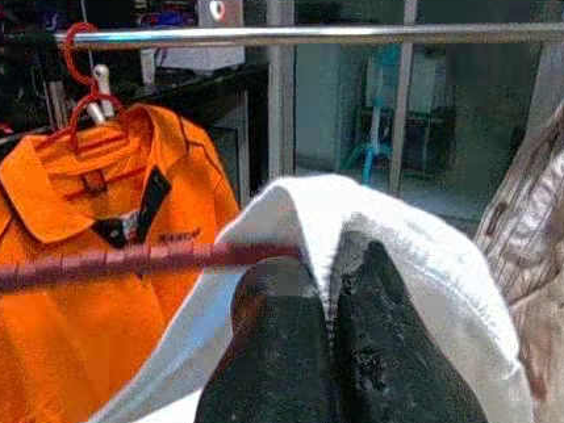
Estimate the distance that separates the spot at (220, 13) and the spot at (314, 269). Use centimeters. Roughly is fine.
155

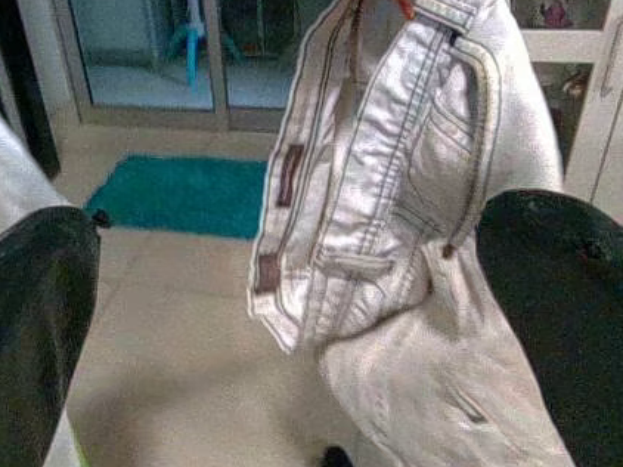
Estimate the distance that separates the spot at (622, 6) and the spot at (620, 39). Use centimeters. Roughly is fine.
6

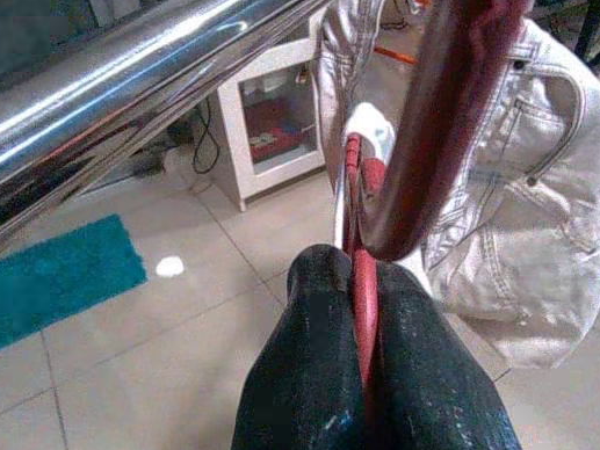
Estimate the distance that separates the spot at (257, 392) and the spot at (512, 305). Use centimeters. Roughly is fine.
48

